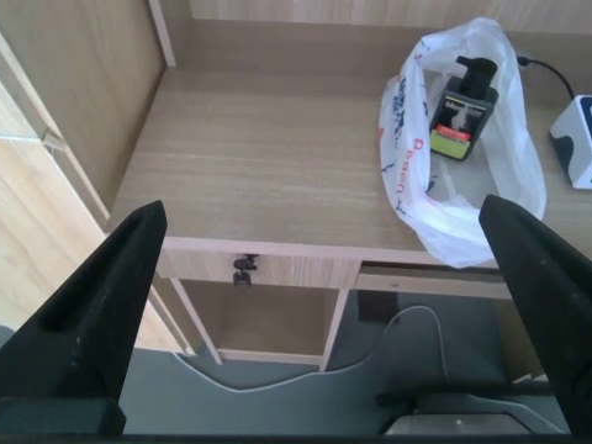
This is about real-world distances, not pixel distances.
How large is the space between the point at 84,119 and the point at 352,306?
0.905 metres

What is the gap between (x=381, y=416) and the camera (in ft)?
3.388

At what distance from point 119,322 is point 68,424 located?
0.033 m

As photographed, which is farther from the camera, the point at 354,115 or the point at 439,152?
the point at 354,115

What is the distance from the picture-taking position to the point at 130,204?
1.656 feet

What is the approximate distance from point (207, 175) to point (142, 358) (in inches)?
30.28

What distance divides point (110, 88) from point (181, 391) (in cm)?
80.5

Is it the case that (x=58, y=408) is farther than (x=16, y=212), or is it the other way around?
(x=16, y=212)

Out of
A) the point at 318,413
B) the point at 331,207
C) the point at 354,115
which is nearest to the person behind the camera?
the point at 331,207

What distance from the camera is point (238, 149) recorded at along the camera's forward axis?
0.565m

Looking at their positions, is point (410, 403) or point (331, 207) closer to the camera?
point (331, 207)

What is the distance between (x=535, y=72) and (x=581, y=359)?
0.746 m

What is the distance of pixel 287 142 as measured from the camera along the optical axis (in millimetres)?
576

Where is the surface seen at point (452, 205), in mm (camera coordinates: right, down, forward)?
(154, -16, 414)

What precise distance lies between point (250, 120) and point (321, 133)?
104mm

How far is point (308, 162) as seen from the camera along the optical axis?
0.557 meters

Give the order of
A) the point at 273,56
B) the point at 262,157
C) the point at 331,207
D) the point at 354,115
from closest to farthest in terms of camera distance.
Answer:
the point at 331,207 < the point at 262,157 < the point at 354,115 < the point at 273,56

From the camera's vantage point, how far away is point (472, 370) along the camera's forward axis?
1.103 m

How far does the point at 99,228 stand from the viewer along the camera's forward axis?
21.66 inches

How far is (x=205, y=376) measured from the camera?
106.7cm

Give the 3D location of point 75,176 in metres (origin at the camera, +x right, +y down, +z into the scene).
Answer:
(-0.262, -0.053, 0.480)

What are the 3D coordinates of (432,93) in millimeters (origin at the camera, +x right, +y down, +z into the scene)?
(204, -194, 632)

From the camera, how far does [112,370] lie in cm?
9.1
